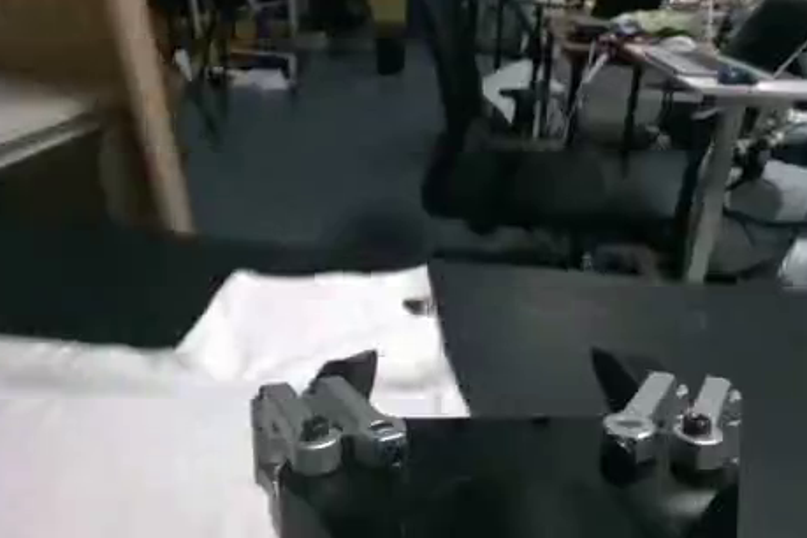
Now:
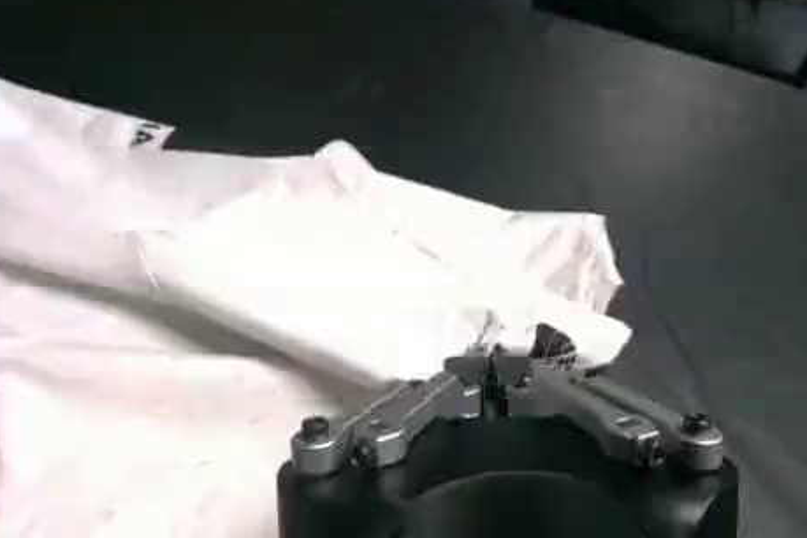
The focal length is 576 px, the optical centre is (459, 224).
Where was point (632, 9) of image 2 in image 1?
[514, 198]
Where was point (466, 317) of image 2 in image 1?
out of view
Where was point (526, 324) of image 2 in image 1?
out of view
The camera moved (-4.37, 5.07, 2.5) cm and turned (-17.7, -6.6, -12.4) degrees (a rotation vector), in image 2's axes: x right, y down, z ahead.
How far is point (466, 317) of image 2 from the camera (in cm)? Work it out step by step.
Same point in image 1: out of view, so can't triangulate
Estimated depth ≈ 23.2 cm
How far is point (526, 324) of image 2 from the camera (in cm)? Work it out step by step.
Same point in image 1: out of view, so can't triangulate
Estimated depth ≈ 23.5 cm
